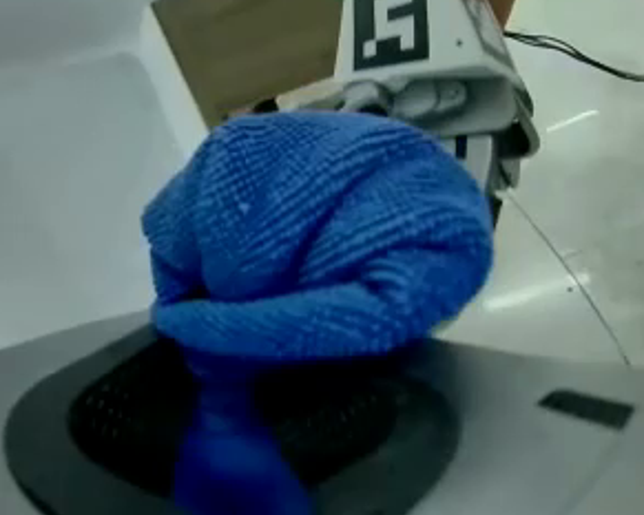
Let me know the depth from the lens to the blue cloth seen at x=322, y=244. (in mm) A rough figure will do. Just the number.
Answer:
78
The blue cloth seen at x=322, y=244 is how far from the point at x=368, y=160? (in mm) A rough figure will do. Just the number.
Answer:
22
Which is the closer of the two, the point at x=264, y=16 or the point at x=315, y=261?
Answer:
point at x=315, y=261
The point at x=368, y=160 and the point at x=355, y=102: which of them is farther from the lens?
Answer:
point at x=355, y=102
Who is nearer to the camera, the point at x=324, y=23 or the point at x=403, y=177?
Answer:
point at x=403, y=177
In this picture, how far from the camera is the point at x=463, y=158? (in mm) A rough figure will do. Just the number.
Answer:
170
